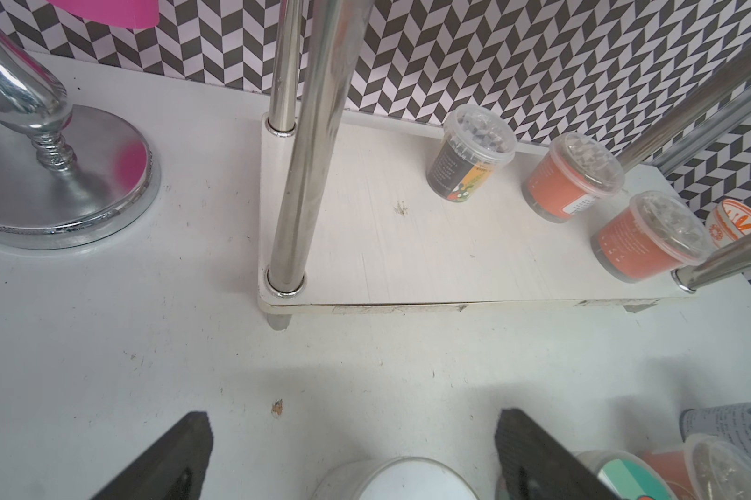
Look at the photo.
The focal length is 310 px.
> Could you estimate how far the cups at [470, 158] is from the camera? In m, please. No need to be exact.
About 0.28 meters.
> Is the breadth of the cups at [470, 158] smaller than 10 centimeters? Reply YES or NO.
YES
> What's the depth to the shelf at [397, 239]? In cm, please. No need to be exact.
Maybe 28 centimeters.
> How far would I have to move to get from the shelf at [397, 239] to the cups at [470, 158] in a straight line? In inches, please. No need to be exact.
That's roughly 4 inches.
